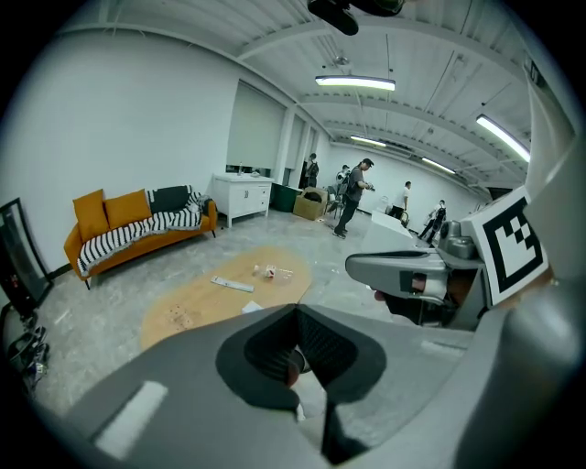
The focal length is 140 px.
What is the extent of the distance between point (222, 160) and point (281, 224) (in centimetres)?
155.7

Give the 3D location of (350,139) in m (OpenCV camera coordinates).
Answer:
(2.139, -3.723, 4.502)

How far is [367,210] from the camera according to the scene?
5.060m

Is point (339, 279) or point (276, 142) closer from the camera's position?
point (339, 279)

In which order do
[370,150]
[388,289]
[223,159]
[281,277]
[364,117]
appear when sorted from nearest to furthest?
[388,289] → [281,277] → [223,159] → [364,117] → [370,150]

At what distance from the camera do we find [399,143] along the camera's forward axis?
301.8 cm

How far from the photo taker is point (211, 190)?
2.067m

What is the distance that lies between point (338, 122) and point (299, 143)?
58.05 inches

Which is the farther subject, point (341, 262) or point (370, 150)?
point (370, 150)

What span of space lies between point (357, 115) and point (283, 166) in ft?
8.010

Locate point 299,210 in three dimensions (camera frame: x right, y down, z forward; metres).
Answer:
(0.122, -0.611, 3.235)

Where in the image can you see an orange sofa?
(154,245)

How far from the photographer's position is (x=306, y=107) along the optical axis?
9.245ft

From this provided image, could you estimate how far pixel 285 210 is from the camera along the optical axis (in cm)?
334.8

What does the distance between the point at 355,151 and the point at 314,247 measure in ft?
15.420

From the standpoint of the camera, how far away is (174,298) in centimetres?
50.3

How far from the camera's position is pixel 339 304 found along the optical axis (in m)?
1.222

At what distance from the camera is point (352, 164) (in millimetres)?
4752
